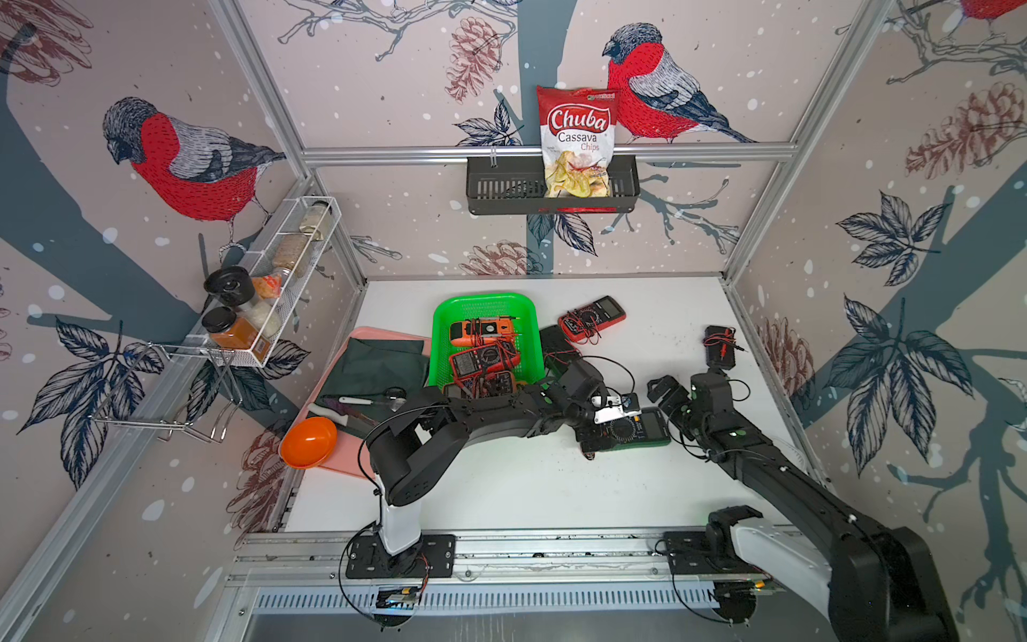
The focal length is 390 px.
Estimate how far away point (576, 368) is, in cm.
69.3
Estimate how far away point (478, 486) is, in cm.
85.3
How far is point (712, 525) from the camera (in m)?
0.673
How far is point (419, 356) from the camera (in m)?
1.046
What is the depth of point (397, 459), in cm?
47.8
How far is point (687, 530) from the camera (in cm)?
76.8
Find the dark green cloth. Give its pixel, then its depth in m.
(362, 364), 1.018 m
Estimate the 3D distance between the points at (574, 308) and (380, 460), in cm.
73.7
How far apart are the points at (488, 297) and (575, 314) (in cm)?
24.7
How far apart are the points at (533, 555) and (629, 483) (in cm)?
24.8
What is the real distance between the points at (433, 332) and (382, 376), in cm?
18.0
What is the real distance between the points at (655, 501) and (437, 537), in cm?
46.3
